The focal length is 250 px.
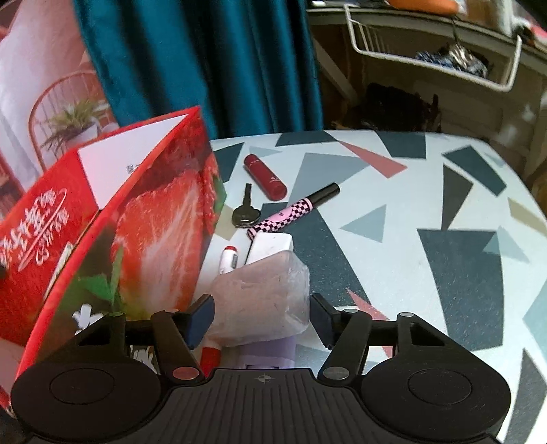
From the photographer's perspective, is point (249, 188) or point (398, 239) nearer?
point (398, 239)

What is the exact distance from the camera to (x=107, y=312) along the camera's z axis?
0.426ft

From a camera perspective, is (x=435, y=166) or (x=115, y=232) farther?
(x=435, y=166)

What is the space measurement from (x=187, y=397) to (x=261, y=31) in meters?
0.61

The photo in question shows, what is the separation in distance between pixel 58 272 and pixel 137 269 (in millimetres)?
244

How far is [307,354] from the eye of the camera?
0.19m

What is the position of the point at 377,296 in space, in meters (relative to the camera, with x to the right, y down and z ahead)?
(0.105, 0.054, 0.212)

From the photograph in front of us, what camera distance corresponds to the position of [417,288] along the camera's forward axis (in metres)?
0.21

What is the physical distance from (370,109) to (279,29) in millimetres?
479

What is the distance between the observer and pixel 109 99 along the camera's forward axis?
0.45 m

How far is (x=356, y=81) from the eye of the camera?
83.4 cm

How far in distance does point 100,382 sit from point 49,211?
1.181 ft

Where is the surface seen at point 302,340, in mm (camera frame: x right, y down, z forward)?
(33, 86, 198)

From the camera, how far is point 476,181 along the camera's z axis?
11.58 inches

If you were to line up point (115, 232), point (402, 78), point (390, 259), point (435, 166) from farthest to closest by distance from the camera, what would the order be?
point (402, 78) > point (435, 166) > point (390, 259) > point (115, 232)

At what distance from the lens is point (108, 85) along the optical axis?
417 mm

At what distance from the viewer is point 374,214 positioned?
0.28 m

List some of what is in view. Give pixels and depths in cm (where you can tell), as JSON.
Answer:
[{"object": "red lipstick", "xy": [265, 177], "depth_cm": 34.1}, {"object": "dark key", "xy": [245, 213], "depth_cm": 31.7}, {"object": "pink checked pen", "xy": [293, 209], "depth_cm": 29.2}, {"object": "white block", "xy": [271, 246]}, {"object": "red cap", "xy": [230, 248]}]
